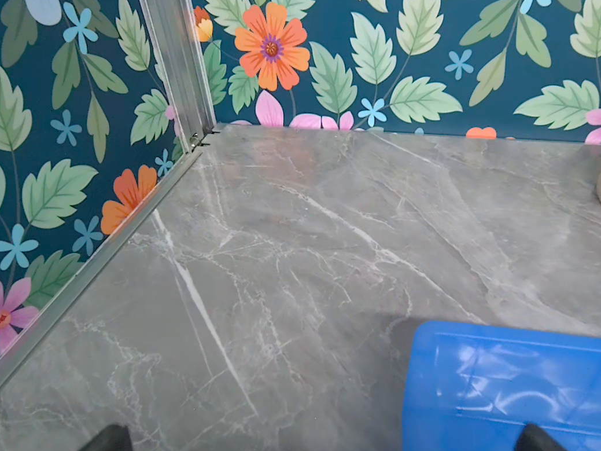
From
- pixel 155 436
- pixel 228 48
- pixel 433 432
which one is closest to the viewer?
pixel 433 432

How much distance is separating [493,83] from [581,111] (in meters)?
0.096

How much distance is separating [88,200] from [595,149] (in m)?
0.491

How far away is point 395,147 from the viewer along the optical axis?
396 millimetres

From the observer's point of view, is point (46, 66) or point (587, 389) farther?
point (46, 66)

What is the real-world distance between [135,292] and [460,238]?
0.237 metres

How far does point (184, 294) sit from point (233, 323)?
1.77 inches

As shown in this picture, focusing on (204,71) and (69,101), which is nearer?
(69,101)

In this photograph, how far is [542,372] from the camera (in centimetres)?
15.6

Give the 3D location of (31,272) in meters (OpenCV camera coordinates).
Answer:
(-0.216, 0.035, 0.329)

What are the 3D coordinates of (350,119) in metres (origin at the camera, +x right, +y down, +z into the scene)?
(0.061, -0.119, 0.463)

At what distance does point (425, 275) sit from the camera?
261mm

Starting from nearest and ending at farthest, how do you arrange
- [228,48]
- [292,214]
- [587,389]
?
[587,389] → [292,214] → [228,48]

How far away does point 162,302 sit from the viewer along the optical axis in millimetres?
266

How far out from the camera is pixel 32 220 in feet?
1.078

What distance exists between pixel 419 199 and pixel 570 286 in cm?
12.6

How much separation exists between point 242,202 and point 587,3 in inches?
14.10

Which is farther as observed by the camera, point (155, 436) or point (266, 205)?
point (266, 205)

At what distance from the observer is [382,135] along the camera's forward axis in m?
0.418

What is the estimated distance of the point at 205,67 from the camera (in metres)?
0.489

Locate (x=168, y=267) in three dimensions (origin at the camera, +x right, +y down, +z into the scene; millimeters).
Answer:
(-95, 29, 290)

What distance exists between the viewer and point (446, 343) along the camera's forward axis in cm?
15.6

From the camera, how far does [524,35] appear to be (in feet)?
1.196
